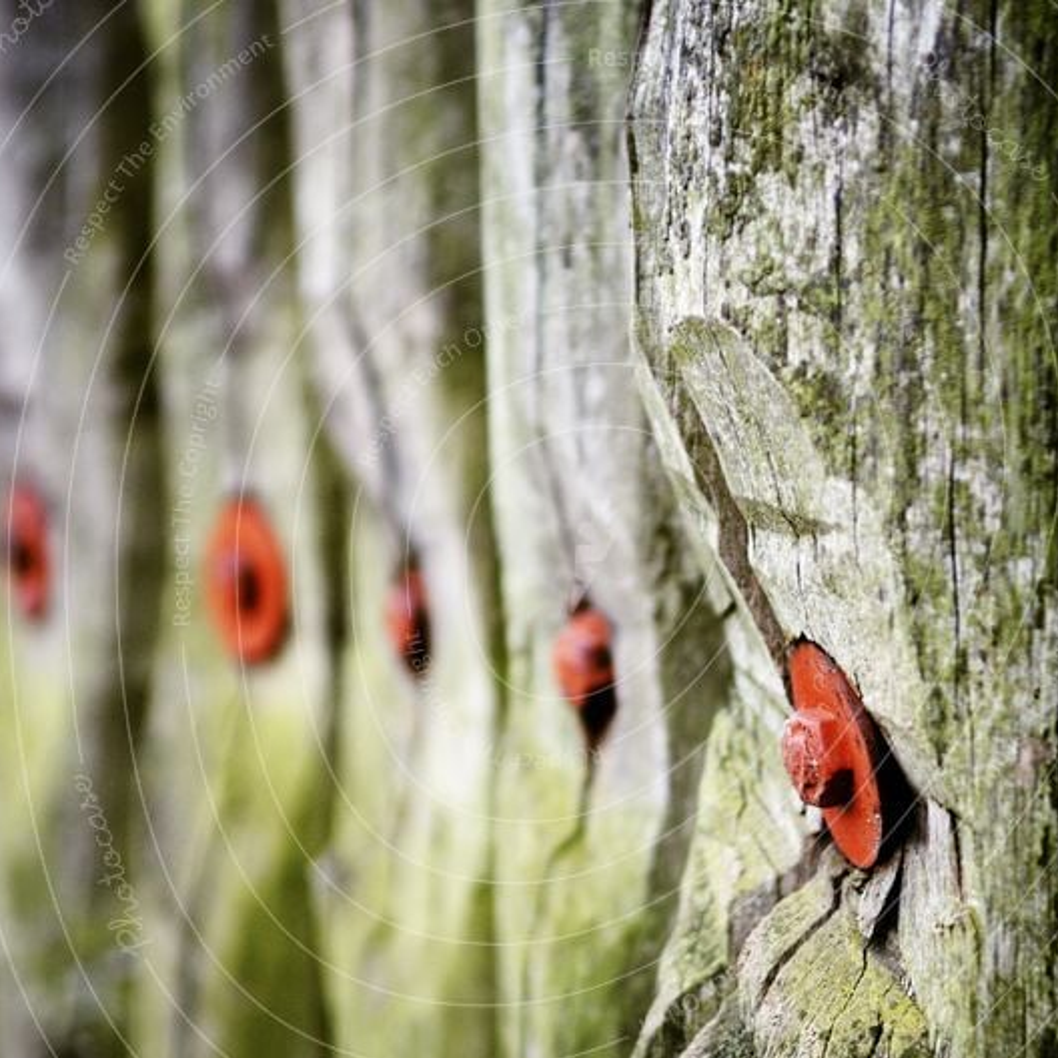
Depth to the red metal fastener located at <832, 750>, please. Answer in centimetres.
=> Approximately 42.9 cm.
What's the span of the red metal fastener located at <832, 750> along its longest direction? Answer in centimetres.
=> Approximately 6.0 cm.
